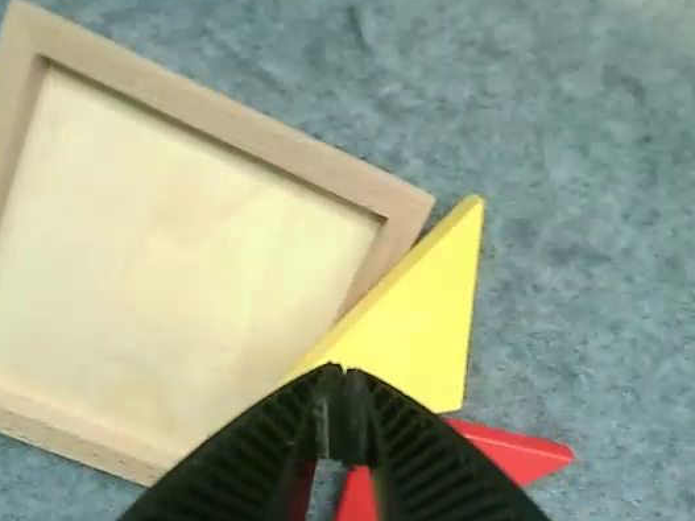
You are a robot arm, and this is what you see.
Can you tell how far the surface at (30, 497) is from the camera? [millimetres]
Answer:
Its depth is about 207 mm.
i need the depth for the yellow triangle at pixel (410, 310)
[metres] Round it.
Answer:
Depth: 0.16 m.
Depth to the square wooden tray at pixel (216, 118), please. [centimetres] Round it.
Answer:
Somewhere near 16 cm.
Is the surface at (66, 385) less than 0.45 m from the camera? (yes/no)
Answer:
yes
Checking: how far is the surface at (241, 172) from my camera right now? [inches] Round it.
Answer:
About 7 in.
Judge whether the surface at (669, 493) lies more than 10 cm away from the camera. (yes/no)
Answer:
yes
